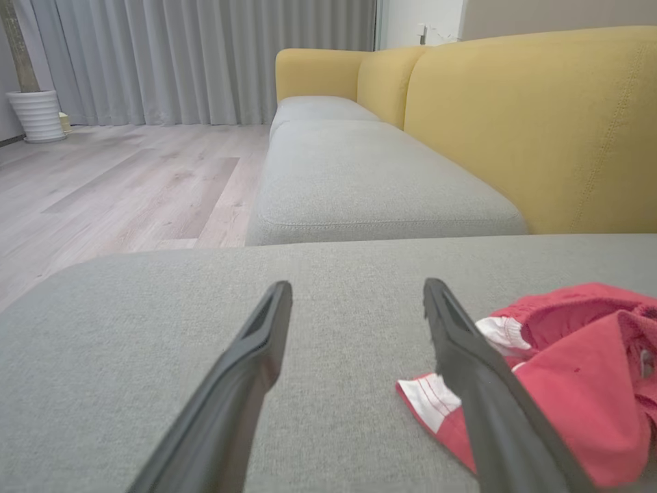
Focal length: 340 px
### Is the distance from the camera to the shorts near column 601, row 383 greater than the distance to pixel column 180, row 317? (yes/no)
No

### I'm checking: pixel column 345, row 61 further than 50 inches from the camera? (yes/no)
Yes

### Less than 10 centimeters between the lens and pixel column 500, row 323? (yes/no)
No

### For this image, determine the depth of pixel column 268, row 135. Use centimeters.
308.6 centimeters

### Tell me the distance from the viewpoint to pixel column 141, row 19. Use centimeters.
313.3 centimeters

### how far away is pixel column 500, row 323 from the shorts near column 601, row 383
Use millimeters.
76 millimeters

